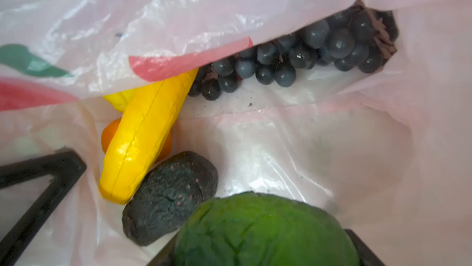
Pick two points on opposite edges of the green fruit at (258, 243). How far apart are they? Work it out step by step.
Physical size ~ 6.3 cm
Endpoints: (175, 243), (352, 243)
Size in the image = 352 - 175 = 177 px
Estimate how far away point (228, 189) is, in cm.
18.9
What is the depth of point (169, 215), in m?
0.149
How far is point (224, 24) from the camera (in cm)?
9.1
